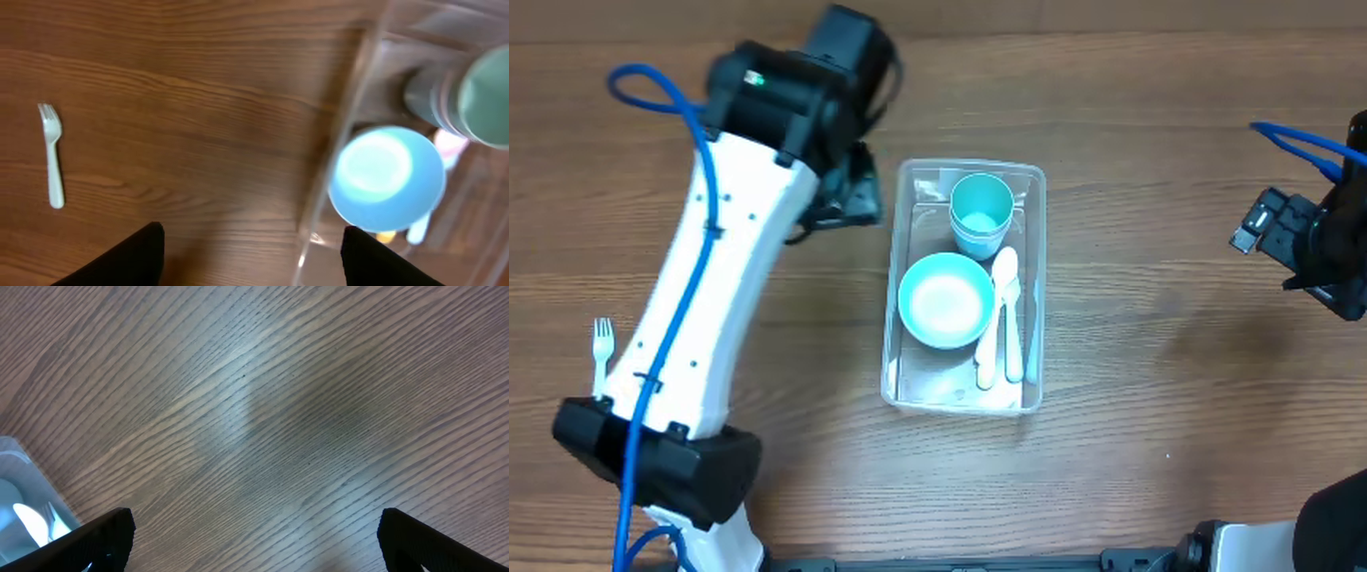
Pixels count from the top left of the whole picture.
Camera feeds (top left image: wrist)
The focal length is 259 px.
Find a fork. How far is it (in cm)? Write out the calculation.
Pixel: (51, 155)
Edge pixels: (48, 104), (61, 208)
Size in pixels = sqrt((61 - 48)^2 + (208 - 104)^2) = 105 px
True size: about 15.7 cm
Depth = focal length * true size / size in pixels = 259 * 15.7 / 105 = 38.7 cm
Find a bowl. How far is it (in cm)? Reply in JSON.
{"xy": [388, 178], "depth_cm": 31.6}
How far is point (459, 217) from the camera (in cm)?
34.0
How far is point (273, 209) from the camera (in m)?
0.362
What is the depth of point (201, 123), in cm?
34.5
